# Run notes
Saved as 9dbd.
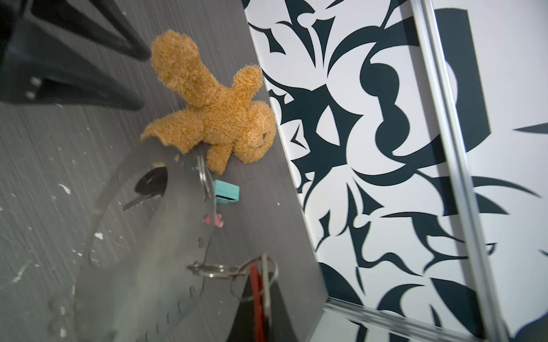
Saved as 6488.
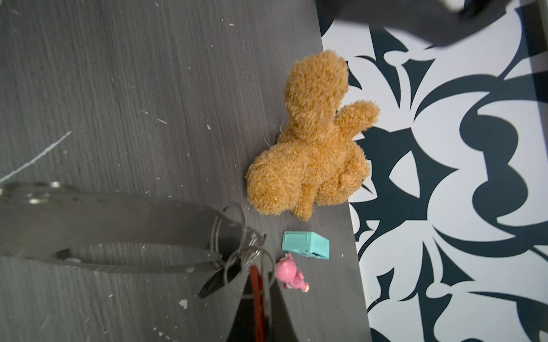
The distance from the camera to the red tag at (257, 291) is 8 cm.
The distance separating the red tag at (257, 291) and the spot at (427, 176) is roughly 60 cm.
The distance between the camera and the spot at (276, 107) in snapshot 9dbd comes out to 68 cm.
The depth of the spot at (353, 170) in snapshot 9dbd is 58 cm.
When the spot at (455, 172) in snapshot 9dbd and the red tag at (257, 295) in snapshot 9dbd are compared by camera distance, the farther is the spot at (455, 172) in snapshot 9dbd.
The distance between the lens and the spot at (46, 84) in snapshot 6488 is 15 cm.
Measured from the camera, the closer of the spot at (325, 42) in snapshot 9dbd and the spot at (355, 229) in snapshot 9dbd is the spot at (325, 42) in snapshot 9dbd.
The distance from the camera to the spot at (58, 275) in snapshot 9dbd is 25 cm.
